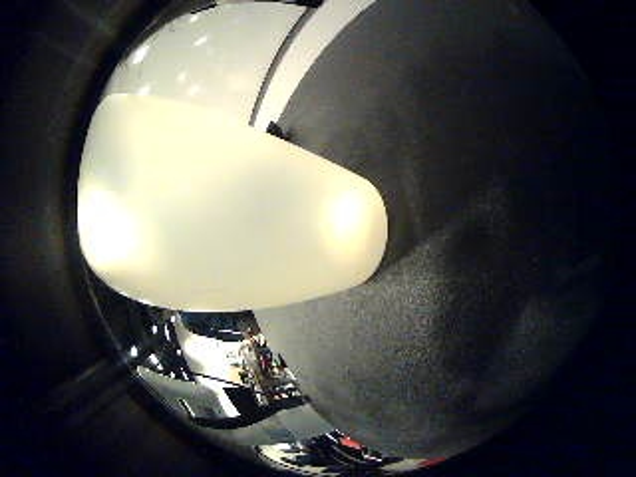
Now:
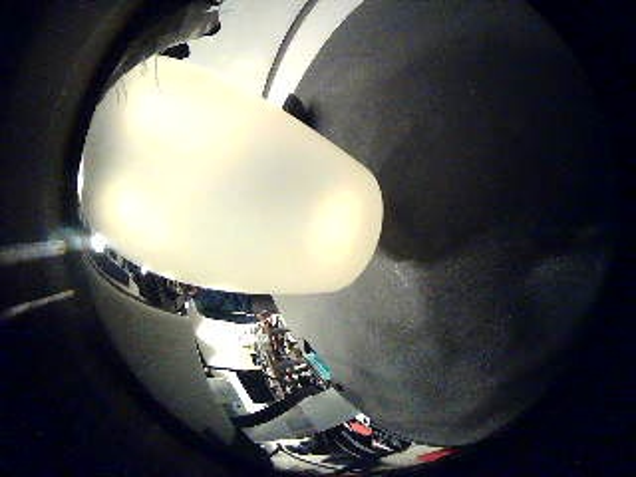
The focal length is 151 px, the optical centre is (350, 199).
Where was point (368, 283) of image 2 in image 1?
[320, 310]
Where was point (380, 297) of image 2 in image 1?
[328, 323]
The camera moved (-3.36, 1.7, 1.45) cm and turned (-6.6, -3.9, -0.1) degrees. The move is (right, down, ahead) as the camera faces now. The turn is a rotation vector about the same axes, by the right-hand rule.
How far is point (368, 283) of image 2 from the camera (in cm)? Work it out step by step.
In image 1: (320, 310)
Lens distortion: too large to triangulate
Depth ≈ 11.2 cm
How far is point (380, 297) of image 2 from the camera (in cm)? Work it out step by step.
In image 1: (328, 323)
Lens distortion: too large to triangulate
Depth ≈ 10.0 cm
